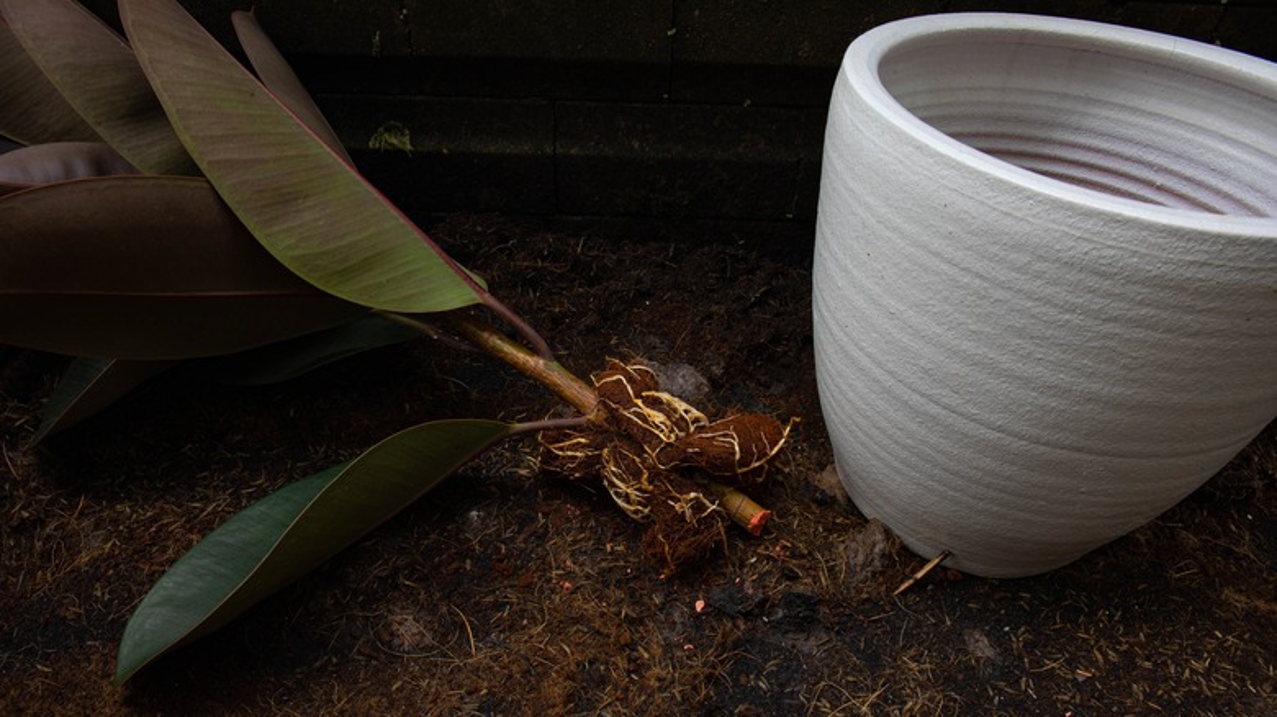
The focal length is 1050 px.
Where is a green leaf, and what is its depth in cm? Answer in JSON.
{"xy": [295, 536], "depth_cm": 43.3}
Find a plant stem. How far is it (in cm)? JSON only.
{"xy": [572, 396], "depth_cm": 50.6}
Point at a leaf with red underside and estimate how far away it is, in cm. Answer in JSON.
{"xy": [282, 79], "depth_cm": 54.6}
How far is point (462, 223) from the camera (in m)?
0.661
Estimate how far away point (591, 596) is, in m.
0.480
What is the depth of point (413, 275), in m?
0.478
